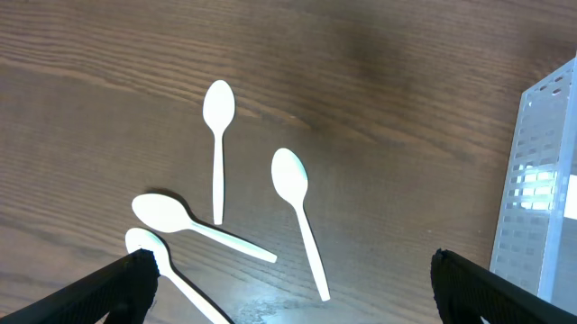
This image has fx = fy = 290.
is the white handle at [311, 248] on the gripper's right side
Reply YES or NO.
YES

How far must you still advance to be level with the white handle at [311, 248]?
about 17.1 cm

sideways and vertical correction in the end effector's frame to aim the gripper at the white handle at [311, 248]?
right: 2.3 cm, then down: 15.0 cm

